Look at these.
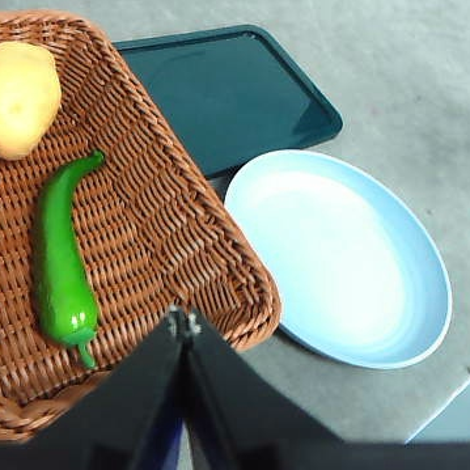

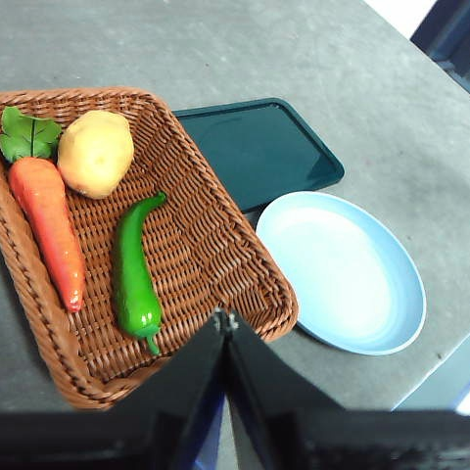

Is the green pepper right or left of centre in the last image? left
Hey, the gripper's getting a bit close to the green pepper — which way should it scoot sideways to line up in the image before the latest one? left
